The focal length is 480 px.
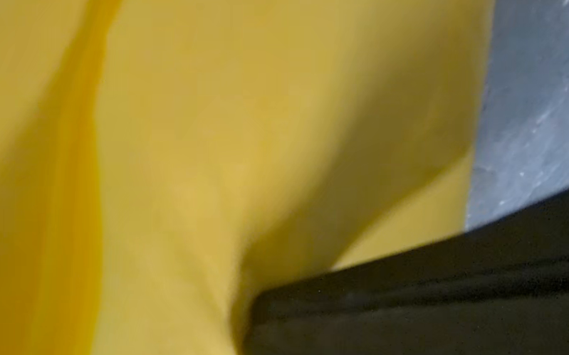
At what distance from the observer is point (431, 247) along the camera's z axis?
0.233ft

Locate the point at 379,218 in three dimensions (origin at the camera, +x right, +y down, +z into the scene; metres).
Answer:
(0.016, 0.007, 0.088)

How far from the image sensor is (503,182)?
0.460ft

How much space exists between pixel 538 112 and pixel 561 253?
0.288 ft

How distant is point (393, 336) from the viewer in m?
0.06

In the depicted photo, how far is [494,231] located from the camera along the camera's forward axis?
0.07m

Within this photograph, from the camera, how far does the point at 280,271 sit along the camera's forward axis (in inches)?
3.03

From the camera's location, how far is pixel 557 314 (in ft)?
0.19

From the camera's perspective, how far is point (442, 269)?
68 millimetres

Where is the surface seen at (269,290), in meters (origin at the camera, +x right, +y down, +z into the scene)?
(-0.003, 0.017, 0.076)

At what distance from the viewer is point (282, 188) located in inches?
2.77

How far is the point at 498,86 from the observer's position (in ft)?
0.39

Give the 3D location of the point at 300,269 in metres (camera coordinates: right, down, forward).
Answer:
(0.002, 0.015, 0.080)

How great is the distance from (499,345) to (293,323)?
27 millimetres
